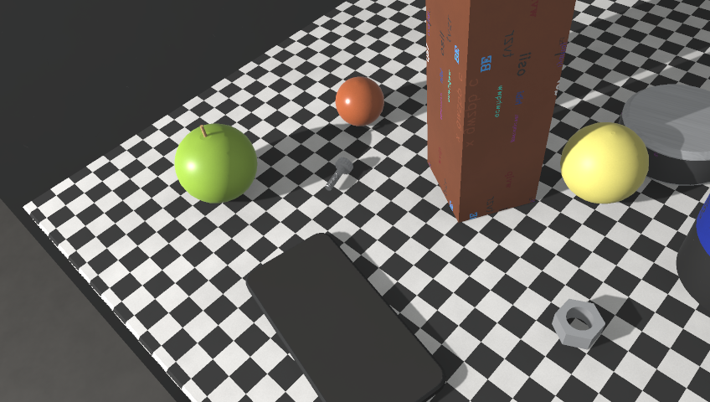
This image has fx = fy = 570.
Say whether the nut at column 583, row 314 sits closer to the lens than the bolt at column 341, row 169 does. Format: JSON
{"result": true}

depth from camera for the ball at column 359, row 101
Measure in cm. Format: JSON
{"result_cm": 47.9}

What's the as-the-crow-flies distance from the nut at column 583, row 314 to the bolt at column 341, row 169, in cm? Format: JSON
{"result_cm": 21.1}

